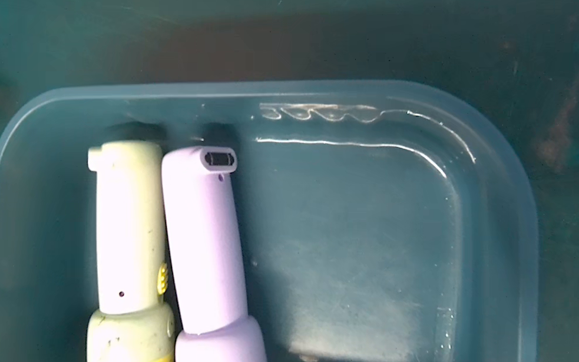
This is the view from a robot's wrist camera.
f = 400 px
As the crow flies, the surface at column 406, row 307 to the surface at column 293, row 185 is 0.084 m.
The surface at column 559, row 34 lies at a distance from the surface at column 332, row 245 of about 0.142 m.
A straight line from the surface at column 288, row 330 to the surface at column 190, row 233 would be 0.079 m long.
The depth of the surface at column 406, row 307 is 0.207 m.
The surface at column 247, row 12 appears at a camera distance of 0.229 m.
In camera coordinates, the surface at column 190, row 233 has a depth of 0.192 m.
Looking through the camera, the surface at column 559, row 34 is about 0.191 m away.
The depth at the surface at column 332, row 245 is 0.216 m.
